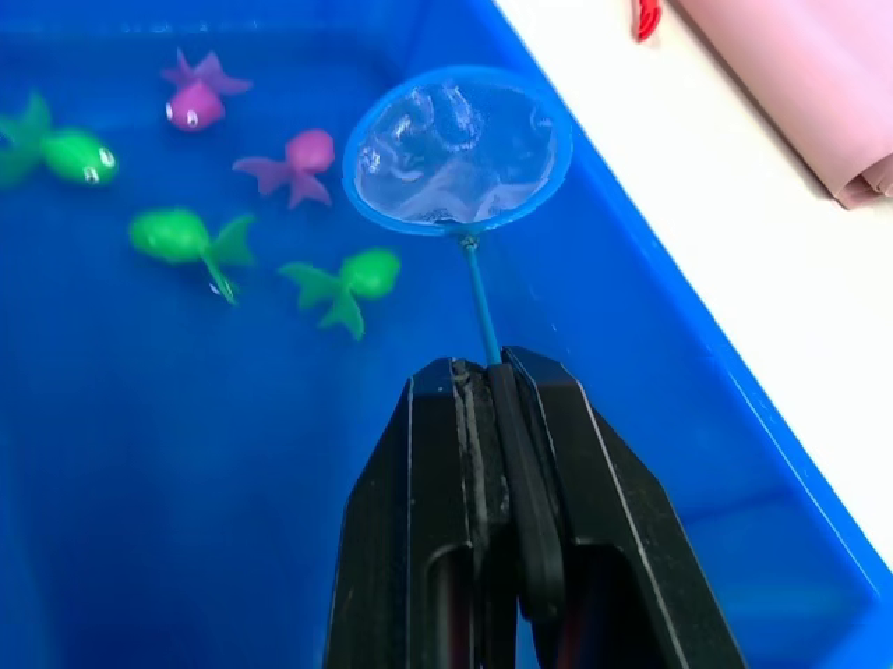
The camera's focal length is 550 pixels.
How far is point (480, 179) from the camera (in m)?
0.179
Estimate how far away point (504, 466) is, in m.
0.065
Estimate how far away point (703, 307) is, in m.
0.160
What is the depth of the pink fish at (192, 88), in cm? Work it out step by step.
Physical span: about 2.8 cm
Edge pixels: (169, 70), (224, 113)
Span in the image = sqrt((224 - 169)^2 + (113 - 70)^2) = 70 px
Distance = focal length * physical span / span in the image = 550 * 2.8 / 70 = 22.0 cm
